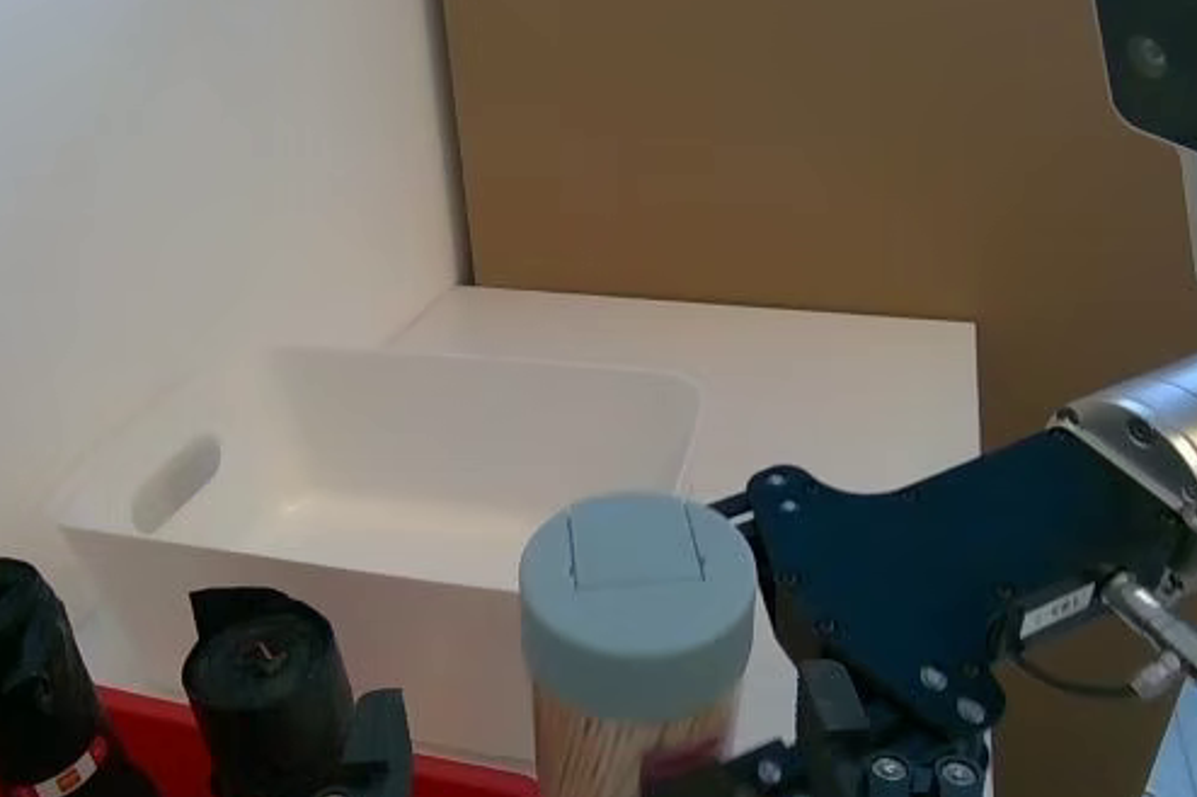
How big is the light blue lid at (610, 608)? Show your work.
Physical size ~ 4.6 cm
Endpoints: (522, 608), (752, 608)
Size in pixels = 752 - 522 = 230 px
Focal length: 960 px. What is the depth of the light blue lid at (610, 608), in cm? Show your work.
Depth = focal length * physical size / size in pixels = 960 * 4.6 / 230 = 19.2 cm
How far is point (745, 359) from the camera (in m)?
0.798
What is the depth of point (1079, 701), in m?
0.990
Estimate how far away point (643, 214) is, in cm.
88.6
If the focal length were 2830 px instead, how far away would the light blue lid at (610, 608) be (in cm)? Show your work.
Depth = focal length * physical size / size in pixels = 2830 * 4.6 / 230 = 56.6 cm
